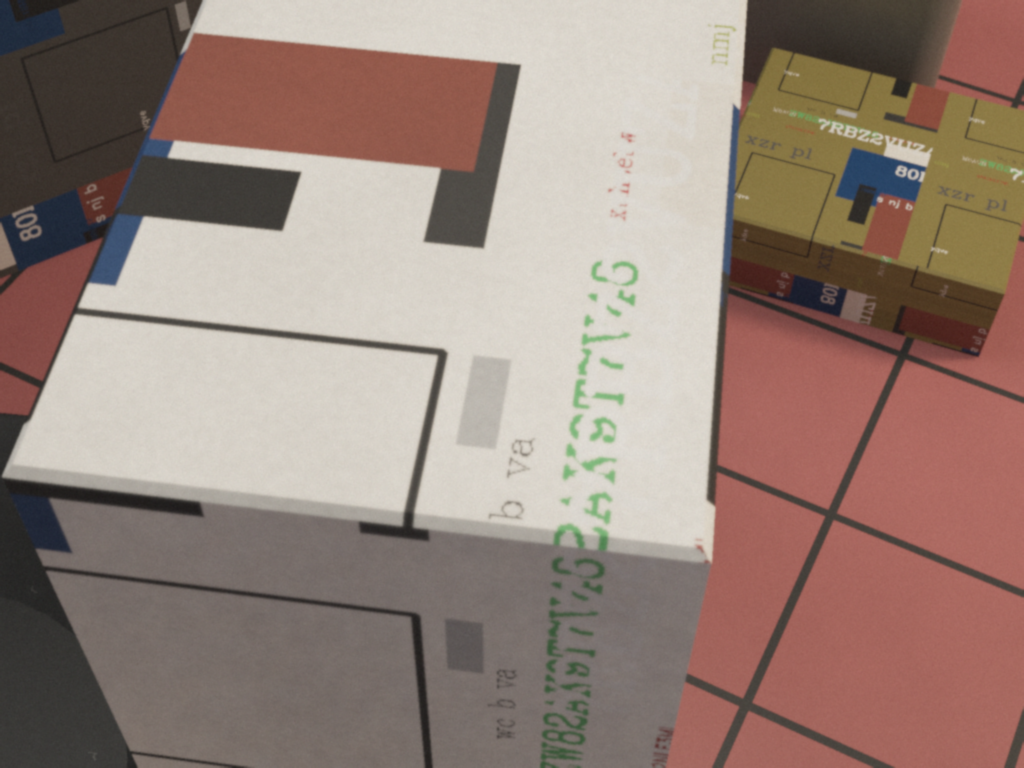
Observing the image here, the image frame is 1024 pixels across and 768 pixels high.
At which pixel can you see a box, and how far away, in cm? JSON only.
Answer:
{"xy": [877, 200], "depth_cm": 39.5}

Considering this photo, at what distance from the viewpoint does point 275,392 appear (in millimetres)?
120

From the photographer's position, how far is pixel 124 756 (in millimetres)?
321

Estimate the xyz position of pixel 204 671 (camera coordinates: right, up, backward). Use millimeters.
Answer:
(-29, -27, -138)

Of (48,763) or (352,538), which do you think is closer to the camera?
(352,538)

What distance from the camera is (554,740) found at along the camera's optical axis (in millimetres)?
139

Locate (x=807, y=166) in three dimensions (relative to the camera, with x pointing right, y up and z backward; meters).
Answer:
(0.081, 0.059, -0.402)

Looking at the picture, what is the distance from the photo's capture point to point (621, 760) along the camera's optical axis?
0.462 ft

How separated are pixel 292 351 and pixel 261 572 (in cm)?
1.8

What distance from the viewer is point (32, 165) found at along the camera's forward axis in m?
0.39

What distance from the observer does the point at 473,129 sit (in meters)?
0.14

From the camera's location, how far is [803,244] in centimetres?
38.9

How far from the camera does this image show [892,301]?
39.2cm

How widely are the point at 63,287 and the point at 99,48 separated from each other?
2.78 inches

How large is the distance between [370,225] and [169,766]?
2.59 inches

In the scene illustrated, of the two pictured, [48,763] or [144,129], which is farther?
[144,129]

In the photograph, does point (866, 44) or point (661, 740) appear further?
point (866, 44)

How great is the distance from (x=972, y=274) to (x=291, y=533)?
29.8 centimetres
